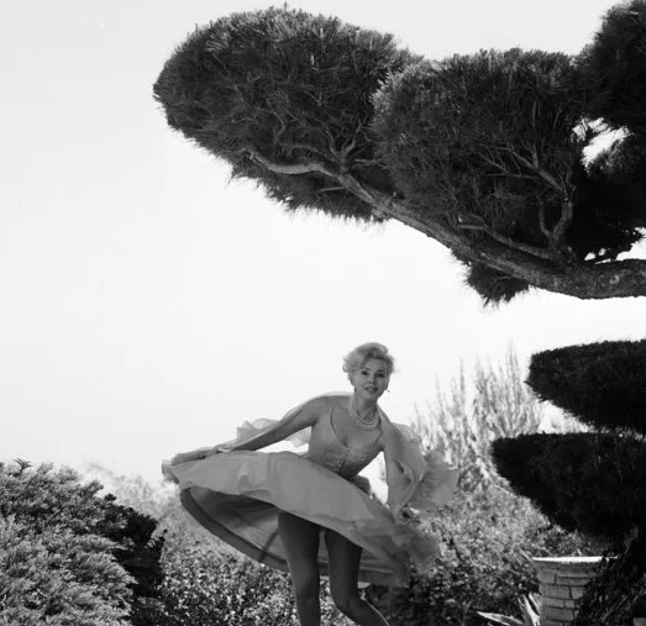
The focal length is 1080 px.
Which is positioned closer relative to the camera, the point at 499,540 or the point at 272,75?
the point at 272,75

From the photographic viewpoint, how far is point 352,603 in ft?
19.7

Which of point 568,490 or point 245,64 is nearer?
point 568,490

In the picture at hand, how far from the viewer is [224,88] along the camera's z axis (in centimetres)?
943

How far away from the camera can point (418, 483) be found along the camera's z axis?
249 inches

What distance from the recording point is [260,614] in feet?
35.4

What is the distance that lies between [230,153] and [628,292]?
12.5 feet

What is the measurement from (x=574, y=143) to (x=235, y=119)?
3120 millimetres

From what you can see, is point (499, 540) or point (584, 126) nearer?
point (584, 126)

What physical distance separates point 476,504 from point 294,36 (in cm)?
681

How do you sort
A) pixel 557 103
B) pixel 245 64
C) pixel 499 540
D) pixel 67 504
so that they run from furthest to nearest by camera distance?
pixel 499 540, pixel 245 64, pixel 557 103, pixel 67 504

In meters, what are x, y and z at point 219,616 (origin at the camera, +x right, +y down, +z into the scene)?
(-1.02, 3.00, 10.67)

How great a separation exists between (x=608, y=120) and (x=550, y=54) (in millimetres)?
665

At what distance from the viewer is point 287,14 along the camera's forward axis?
9.15 m

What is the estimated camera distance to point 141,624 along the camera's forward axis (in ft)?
20.3

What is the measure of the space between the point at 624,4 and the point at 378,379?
11.4ft

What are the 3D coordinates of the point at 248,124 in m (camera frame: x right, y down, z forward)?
(-0.65, -1.66, 9.43)

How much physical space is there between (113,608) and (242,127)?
197 inches

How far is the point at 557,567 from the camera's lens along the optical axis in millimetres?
9387

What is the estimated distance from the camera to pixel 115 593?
5750 mm

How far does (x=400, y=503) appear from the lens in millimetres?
6258

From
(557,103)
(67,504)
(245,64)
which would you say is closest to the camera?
(67,504)

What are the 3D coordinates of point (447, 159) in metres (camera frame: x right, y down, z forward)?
(0.91, -1.12, 7.82)
